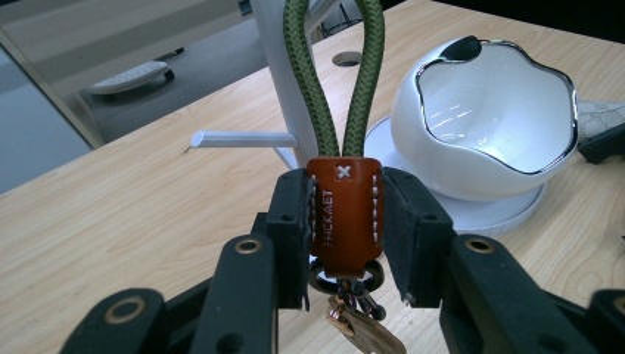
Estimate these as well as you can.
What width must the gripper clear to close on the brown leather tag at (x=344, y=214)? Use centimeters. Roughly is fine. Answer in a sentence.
The width across the brown leather tag at (x=344, y=214) works out to 2 cm.
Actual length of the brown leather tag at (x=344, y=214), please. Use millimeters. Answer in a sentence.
In the real world, the longest dimension of the brown leather tag at (x=344, y=214) is about 36 mm.
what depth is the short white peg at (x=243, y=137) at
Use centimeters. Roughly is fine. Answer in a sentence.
From where the picture was taken, the short white peg at (x=243, y=137) is about 14 cm away.
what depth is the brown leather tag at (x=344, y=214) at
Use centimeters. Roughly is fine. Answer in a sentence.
Seen from the camera, the brown leather tag at (x=344, y=214) lies at a depth of 9 cm.
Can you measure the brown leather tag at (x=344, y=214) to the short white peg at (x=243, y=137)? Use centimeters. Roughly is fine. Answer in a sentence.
A string stretched from the brown leather tag at (x=344, y=214) to the short white peg at (x=243, y=137) would measure 6 cm.
